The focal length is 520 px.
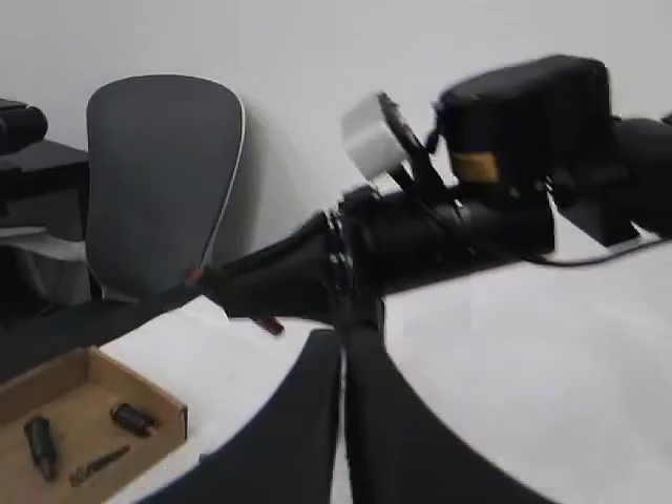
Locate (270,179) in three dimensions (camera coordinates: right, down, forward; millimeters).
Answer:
(-138, -105, 1073)

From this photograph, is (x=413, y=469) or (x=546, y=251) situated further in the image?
(x=546, y=251)

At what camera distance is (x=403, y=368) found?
0.598 metres

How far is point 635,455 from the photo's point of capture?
488 mm

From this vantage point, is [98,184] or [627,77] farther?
[98,184]

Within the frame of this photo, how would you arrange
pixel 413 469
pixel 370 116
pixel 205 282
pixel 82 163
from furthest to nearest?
1. pixel 82 163
2. pixel 205 282
3. pixel 370 116
4. pixel 413 469

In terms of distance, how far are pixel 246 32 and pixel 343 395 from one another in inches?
38.88

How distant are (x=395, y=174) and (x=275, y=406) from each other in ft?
0.677

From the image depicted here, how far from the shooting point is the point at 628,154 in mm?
271

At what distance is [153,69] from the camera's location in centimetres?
117.3

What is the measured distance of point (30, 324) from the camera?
1173 millimetres

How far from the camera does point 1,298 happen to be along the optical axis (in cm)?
189.8

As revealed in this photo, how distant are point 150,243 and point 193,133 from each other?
0.258 metres

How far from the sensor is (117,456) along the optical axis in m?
0.450

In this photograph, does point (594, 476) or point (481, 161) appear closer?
point (481, 161)

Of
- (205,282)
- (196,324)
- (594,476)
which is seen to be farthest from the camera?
(196,324)

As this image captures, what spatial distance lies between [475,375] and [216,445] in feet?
0.955

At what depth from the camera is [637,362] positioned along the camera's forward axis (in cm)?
62.7

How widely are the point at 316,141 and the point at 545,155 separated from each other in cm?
73.7

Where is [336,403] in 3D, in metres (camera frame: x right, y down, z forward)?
(0.000, 0.034, 0.102)

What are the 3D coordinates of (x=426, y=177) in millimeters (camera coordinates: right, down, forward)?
(49, -28, 281)

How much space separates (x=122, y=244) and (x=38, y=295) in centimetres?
93.6

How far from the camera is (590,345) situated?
657mm
